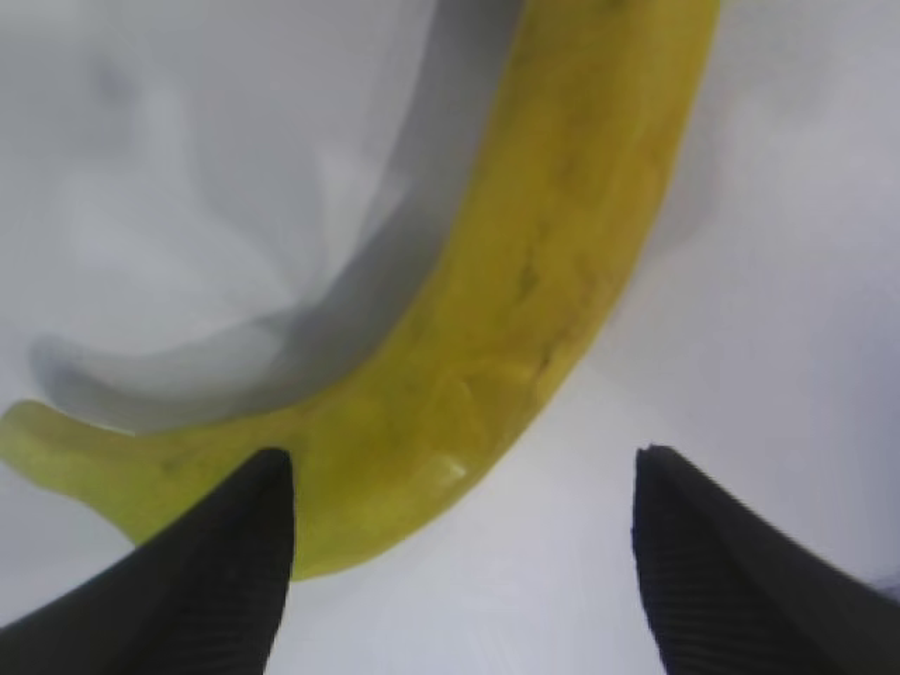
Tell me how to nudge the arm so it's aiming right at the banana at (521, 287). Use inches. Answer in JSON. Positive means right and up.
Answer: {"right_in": 0.4, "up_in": 1.4}
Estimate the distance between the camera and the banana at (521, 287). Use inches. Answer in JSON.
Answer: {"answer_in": 4.5}
